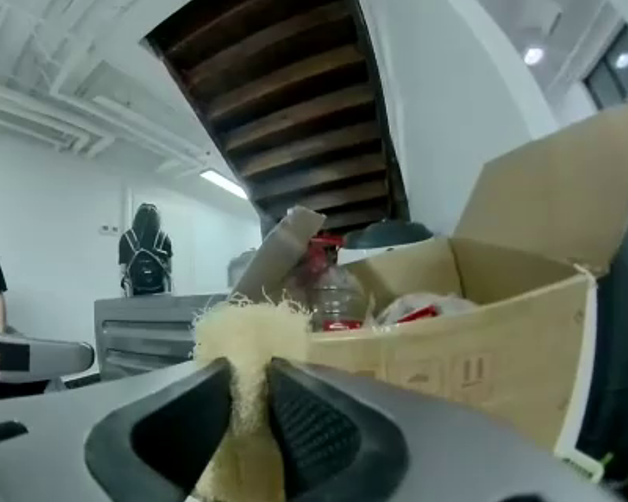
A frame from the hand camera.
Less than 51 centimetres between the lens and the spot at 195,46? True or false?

False.

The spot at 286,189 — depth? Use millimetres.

Approx. 2058 millimetres.

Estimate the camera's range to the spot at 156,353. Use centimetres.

Approx. 52.0 centimetres.

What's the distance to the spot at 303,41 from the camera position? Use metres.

Approx. 1.182 metres.

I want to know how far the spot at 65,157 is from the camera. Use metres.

Approx. 1.424 metres.

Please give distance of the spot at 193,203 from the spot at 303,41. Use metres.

Approx. 2.644 metres.

